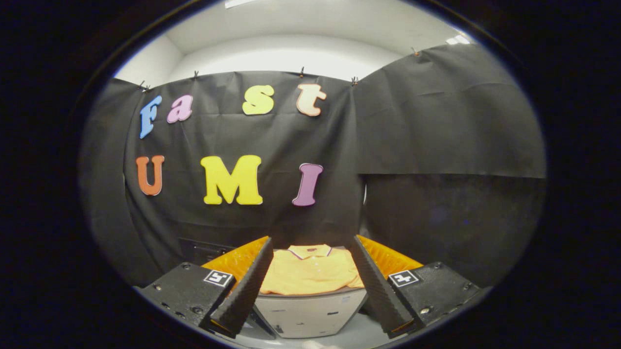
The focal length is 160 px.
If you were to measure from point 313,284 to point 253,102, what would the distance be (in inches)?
42.28

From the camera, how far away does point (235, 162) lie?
83.5 centimetres

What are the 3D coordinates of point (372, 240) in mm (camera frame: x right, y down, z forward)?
(366, 444, 802)

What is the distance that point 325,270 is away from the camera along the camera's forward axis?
41.2cm

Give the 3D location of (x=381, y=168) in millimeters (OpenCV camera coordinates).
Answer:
(381, -37, 786)

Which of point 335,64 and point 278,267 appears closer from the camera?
point 278,267

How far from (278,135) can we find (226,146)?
0.32 meters

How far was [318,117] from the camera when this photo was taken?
37.84 inches

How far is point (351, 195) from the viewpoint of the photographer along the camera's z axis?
94.0cm

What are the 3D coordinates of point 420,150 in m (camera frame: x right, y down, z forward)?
(0.473, -0.121, 0.553)

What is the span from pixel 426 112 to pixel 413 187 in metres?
0.40

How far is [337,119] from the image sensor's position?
974 mm

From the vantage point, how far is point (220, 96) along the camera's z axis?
0.78 meters

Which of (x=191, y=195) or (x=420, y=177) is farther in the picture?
(x=191, y=195)

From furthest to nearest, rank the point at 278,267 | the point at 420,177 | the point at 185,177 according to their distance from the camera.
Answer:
the point at 185,177
the point at 420,177
the point at 278,267

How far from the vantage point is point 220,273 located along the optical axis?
0.210 feet

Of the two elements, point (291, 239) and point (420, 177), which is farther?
point (291, 239)

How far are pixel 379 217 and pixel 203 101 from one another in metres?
1.39

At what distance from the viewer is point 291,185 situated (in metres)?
0.93

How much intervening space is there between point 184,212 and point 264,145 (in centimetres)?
73.9

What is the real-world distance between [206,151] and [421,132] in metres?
1.13

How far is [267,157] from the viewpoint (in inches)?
34.66

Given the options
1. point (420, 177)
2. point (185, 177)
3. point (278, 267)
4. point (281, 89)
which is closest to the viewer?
point (278, 267)
